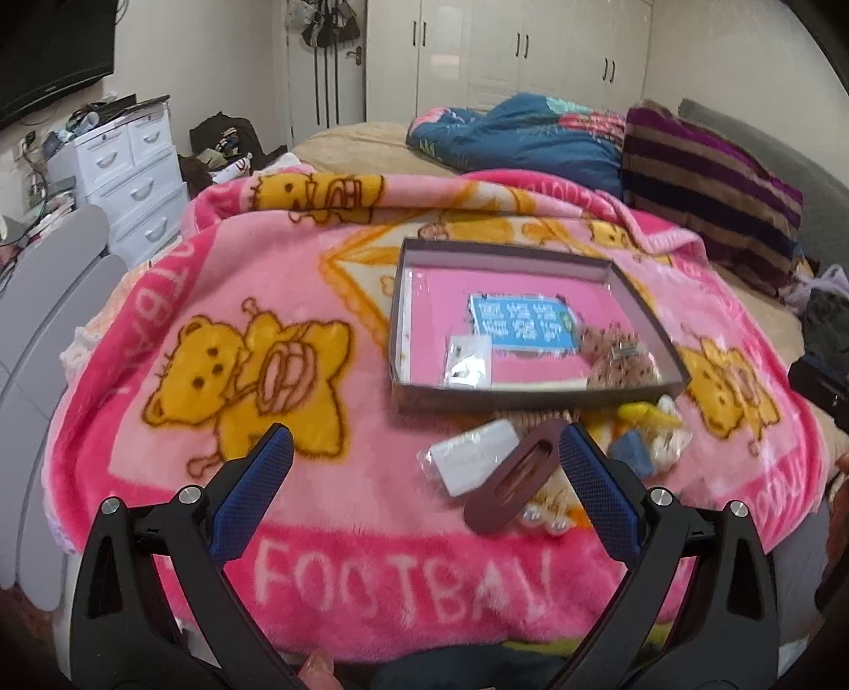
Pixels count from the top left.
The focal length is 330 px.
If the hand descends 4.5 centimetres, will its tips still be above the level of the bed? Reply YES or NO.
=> YES
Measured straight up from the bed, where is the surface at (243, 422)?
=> 0.0 centimetres
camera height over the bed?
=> 22.6 centimetres
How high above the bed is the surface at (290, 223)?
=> 3.0 centimetres
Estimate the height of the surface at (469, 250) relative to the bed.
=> 2.5 centimetres
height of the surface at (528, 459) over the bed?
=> 2.0 centimetres
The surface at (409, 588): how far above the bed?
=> 0.0 centimetres
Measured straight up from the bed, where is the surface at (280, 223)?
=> 3.5 centimetres
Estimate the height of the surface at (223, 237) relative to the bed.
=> 5.6 centimetres
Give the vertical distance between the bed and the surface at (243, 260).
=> 1.8 centimetres
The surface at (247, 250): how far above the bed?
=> 2.7 centimetres
